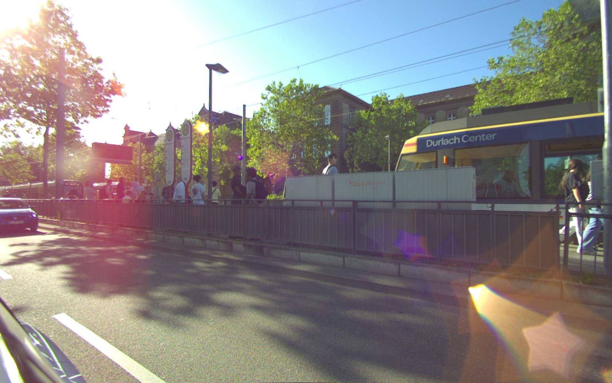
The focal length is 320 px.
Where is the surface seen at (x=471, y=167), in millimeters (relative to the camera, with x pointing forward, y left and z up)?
(4575, -2457, 328)

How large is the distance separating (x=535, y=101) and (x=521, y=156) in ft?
4.43

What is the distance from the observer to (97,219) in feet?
40.7

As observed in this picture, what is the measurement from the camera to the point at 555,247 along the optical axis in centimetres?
390

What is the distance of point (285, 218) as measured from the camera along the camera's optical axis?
6.60 metres

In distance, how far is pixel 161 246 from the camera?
28.1 ft

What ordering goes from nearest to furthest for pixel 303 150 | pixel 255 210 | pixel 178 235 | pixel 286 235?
1. pixel 286 235
2. pixel 255 210
3. pixel 178 235
4. pixel 303 150

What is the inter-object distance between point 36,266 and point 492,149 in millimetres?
11982

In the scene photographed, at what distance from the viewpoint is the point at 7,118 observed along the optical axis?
18540 mm

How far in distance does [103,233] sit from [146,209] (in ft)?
9.56

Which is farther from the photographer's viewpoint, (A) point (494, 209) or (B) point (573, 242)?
(A) point (494, 209)

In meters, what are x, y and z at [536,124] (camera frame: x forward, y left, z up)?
(7.04, -5.22, 1.42)

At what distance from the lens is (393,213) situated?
515cm

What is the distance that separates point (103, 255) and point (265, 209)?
14.7 feet

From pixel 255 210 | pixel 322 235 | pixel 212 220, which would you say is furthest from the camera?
pixel 212 220

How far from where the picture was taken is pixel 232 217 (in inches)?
299

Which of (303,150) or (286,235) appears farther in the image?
(303,150)

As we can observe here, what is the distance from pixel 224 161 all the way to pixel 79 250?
42765mm

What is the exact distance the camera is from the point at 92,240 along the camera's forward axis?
10.7m

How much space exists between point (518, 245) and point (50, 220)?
63.6ft

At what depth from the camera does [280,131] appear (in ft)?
116

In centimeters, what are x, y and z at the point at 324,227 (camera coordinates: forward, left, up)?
(597, -44, -67)

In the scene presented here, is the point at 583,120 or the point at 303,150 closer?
the point at 583,120
